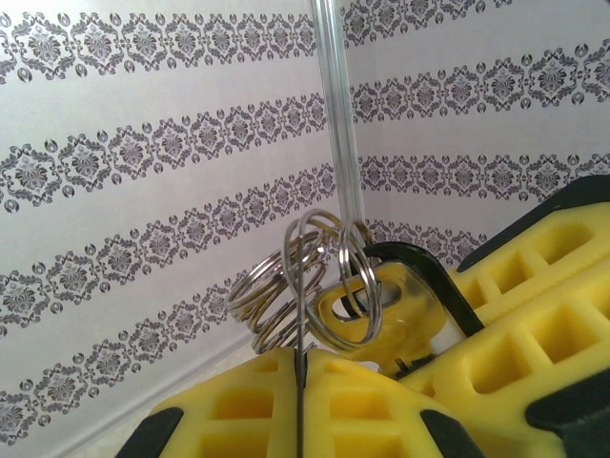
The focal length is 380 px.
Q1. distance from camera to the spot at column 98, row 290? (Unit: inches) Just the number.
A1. 19.6

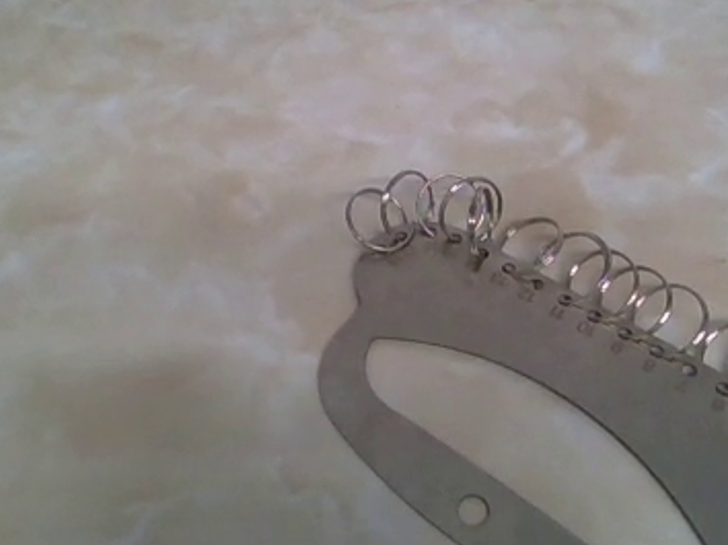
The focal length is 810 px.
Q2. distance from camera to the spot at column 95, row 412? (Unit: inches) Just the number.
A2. 9.1

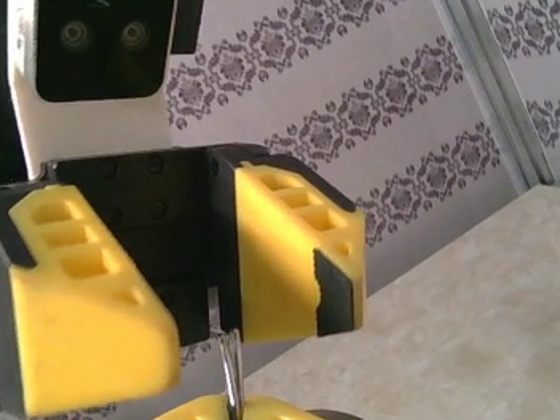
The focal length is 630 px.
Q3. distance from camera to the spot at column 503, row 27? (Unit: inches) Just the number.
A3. 31.9

